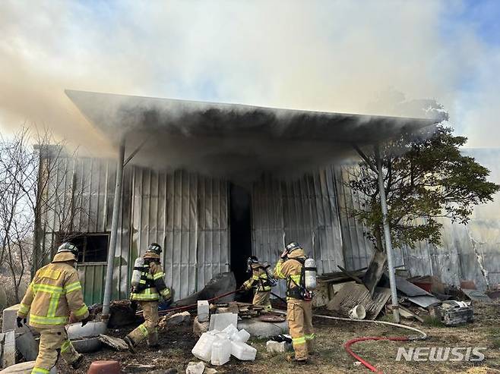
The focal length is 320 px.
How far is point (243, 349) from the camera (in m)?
4.602
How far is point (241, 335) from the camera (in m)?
5.160
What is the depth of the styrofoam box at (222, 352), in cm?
448.4
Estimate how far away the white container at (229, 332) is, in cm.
500.4
